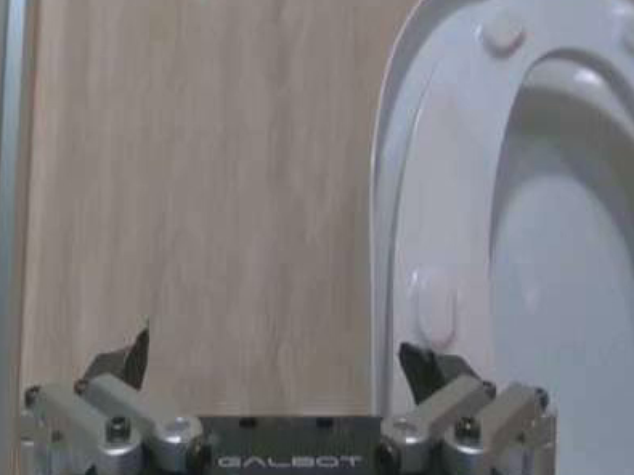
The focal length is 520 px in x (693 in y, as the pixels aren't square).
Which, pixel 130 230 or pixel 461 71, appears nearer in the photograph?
pixel 461 71

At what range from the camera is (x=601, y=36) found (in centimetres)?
50.8

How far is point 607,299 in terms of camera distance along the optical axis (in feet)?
1.79

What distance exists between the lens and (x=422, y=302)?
415 millimetres

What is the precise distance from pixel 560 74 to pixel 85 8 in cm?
61.3

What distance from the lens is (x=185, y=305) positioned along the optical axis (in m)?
0.72

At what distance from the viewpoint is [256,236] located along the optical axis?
29.67 inches

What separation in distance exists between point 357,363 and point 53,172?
1.576 ft

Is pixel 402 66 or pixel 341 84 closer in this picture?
pixel 402 66

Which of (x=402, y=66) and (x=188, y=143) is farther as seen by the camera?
(x=188, y=143)

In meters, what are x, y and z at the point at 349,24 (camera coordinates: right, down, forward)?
(0.045, -0.244, 0.794)

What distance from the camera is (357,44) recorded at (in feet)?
2.61

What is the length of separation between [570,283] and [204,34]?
0.53 m

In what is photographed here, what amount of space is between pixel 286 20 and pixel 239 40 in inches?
2.95

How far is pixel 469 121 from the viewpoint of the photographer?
0.47 m

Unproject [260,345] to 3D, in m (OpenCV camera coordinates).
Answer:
(-0.084, 0.115, 0.749)

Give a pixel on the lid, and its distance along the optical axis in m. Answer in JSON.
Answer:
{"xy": [589, 283], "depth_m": 0.545}

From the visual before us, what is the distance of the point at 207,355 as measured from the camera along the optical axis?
0.73 meters
